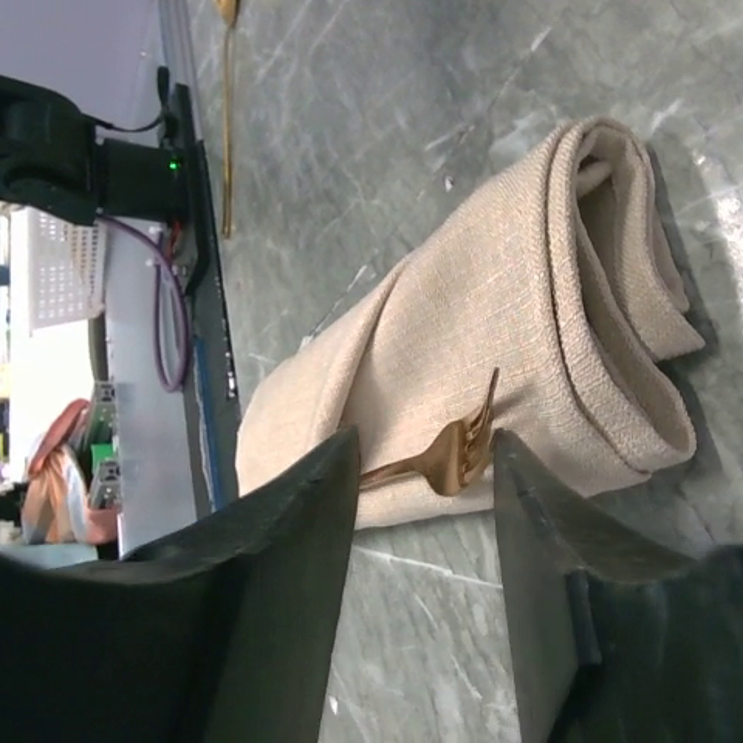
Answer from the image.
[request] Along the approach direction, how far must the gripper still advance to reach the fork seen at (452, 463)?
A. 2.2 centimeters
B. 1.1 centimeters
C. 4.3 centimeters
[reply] B
